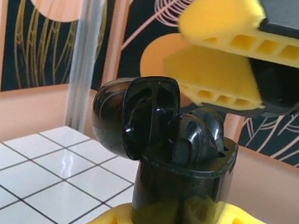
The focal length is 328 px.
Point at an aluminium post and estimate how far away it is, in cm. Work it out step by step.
Pixel: (88, 23)
Opposite edges: (80, 16), (101, 19)
Span in the image = √((101 − 80)² + (19 − 16)²) = 21 px
Physical span ≈ 5.6 cm
Distance from the camera = focal length × physical span ÷ span in the image = 328 × 5.6 ÷ 21 = 87.5 cm
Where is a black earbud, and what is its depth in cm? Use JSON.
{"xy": [200, 139], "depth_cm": 7.4}
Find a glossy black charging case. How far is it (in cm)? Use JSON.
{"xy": [179, 197], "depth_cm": 6.9}
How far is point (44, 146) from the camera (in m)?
0.75
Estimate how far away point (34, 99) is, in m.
0.79
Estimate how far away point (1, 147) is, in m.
0.70
